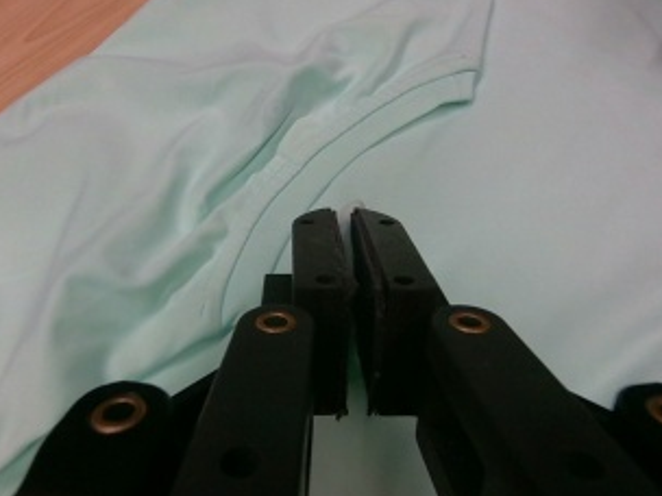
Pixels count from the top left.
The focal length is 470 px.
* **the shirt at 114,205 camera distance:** 16.3 cm
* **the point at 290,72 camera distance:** 18.7 cm
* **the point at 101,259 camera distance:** 14.3 cm
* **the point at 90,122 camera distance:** 18.3 cm
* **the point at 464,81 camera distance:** 19.5 cm
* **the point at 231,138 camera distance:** 18.2 cm
